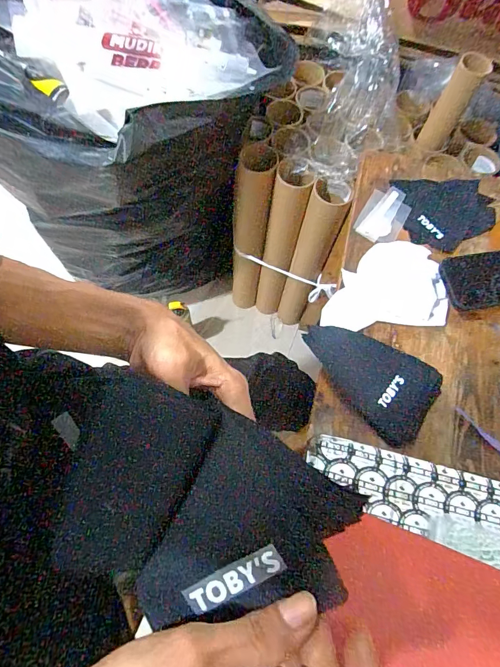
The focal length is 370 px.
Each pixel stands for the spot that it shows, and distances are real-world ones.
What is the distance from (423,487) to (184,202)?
61.1cm

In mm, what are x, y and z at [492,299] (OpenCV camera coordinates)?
(337, -47, 526)

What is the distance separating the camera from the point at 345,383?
1.629 ft

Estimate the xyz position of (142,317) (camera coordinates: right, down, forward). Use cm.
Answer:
(-7.9, -1.2, 27.3)

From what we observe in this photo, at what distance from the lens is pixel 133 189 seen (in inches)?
24.93

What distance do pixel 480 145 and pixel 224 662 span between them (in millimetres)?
1040

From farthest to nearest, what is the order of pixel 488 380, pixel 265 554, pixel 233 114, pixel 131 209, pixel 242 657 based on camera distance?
pixel 131 209, pixel 233 114, pixel 488 380, pixel 265 554, pixel 242 657

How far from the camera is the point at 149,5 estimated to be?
70.0 cm

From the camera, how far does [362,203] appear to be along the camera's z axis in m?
0.623

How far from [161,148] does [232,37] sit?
16.15 inches

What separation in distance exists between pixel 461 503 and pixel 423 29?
98.0 centimetres

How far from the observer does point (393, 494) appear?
0.409 metres

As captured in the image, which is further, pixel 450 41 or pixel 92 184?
pixel 450 41

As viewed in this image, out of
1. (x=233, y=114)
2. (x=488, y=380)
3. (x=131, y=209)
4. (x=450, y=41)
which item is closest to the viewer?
(x=488, y=380)

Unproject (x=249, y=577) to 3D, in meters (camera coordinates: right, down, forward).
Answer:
(0.000, 0.122, 0.187)

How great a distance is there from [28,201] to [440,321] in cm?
77.2

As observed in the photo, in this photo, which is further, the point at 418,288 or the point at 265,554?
the point at 418,288

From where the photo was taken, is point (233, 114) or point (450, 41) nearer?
point (233, 114)

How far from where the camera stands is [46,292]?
0.297 m

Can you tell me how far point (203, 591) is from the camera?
18.7 cm

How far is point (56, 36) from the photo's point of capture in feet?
2.107

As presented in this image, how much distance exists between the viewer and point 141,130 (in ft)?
1.808

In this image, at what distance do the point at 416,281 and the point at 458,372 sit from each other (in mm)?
139
